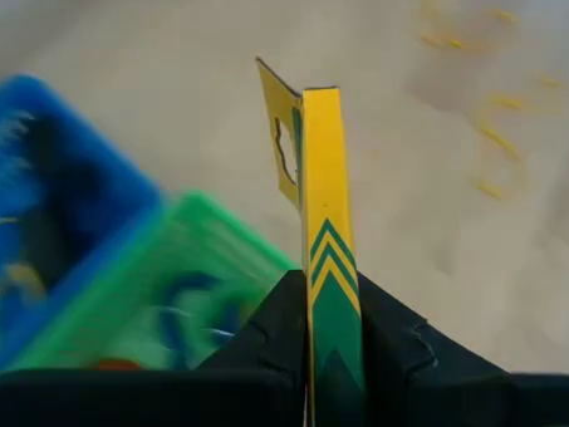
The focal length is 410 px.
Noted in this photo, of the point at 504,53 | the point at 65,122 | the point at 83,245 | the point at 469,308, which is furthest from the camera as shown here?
the point at 504,53

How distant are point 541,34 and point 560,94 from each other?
0.062m

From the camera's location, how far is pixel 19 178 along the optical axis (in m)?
0.256

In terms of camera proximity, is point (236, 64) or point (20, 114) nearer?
point (20, 114)

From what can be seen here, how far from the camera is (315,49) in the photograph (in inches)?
12.81

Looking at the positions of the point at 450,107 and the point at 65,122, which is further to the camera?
the point at 450,107

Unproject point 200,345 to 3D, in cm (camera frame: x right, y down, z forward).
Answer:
(-5.0, 7.8, 23.9)

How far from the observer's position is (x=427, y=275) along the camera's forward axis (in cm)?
27.6

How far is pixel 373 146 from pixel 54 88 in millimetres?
233

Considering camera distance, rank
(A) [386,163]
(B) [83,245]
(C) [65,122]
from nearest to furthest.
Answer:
1. (C) [65,122]
2. (B) [83,245]
3. (A) [386,163]

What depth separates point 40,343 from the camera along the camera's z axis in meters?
0.187

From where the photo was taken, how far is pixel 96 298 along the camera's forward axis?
0.665 feet

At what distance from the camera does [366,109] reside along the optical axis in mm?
312

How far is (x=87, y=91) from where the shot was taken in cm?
29.0

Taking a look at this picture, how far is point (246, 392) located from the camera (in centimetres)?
3.5

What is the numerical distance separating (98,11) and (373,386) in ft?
1.128

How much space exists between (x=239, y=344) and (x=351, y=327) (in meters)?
0.019

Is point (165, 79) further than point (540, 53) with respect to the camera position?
No

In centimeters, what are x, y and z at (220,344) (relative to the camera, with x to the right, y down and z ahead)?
(-3.8, 7.8, 24.1)

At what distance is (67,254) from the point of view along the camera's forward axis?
0.243 meters

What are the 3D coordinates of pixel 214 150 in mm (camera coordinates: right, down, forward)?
(-50, -45, 287)

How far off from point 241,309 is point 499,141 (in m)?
0.237

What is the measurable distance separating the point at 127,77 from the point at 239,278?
172 millimetres
